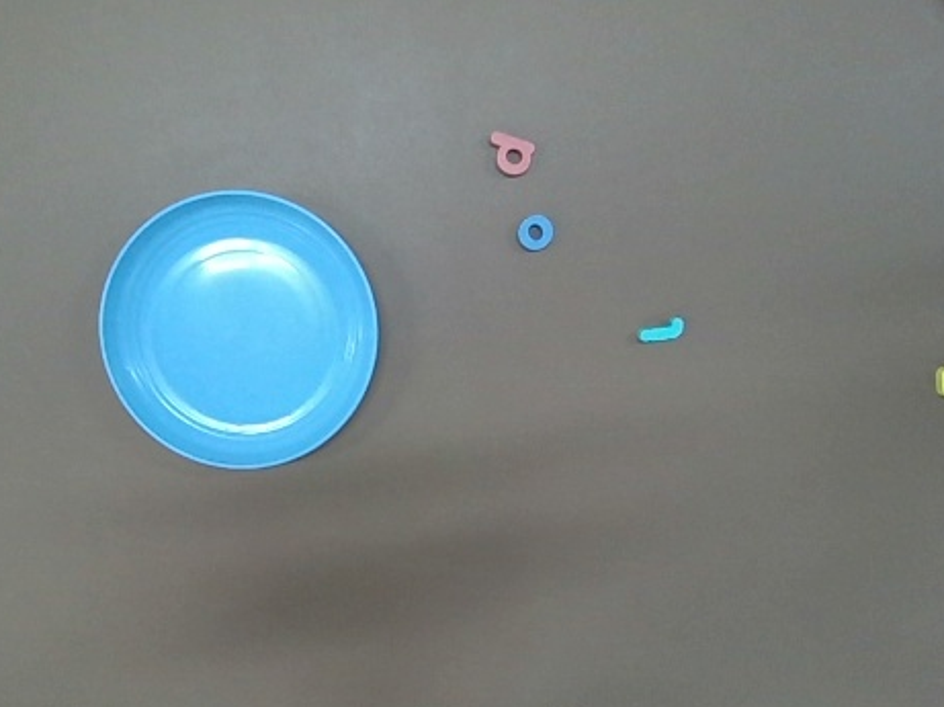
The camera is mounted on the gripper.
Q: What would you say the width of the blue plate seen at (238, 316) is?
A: ~19.7 cm
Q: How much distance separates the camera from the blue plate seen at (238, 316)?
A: ~57.8 cm
